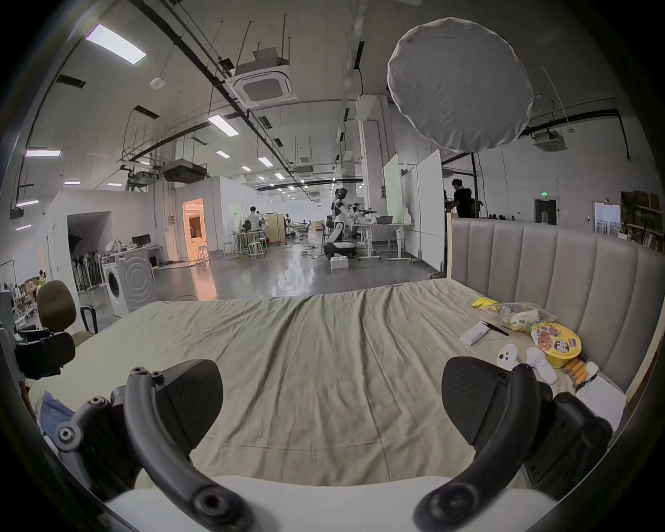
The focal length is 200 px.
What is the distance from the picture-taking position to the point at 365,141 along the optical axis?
531.4 centimetres

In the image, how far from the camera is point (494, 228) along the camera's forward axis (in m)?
0.646

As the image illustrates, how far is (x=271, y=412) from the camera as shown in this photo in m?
0.326

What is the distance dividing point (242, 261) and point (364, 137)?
17.312 feet

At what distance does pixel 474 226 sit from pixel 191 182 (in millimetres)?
8501

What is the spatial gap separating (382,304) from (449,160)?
9.294 metres

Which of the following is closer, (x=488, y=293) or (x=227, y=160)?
(x=488, y=293)

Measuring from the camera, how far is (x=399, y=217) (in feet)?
12.183

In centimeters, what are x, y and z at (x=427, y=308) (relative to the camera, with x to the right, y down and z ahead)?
(38.8, 17.0, 73.4)

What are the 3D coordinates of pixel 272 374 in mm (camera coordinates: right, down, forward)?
(-155, 278, 445)

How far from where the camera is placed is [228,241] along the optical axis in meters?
6.453

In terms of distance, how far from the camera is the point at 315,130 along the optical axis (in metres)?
6.191

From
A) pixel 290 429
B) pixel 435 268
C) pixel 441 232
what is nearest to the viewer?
pixel 290 429

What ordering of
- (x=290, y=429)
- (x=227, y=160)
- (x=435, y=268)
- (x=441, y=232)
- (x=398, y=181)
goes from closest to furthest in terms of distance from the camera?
1. (x=290, y=429)
2. (x=441, y=232)
3. (x=435, y=268)
4. (x=398, y=181)
5. (x=227, y=160)

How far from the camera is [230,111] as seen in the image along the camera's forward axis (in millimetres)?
3418

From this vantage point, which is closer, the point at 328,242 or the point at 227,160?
the point at 328,242

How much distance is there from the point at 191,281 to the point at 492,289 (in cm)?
474.3

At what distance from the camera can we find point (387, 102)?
4937mm

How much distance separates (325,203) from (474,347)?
277.21 inches

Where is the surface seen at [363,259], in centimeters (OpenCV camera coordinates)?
(65.7, -15.3, 415.9)

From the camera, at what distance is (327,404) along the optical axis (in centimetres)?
35.0

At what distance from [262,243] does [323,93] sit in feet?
16.881

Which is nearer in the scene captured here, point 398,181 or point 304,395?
point 304,395
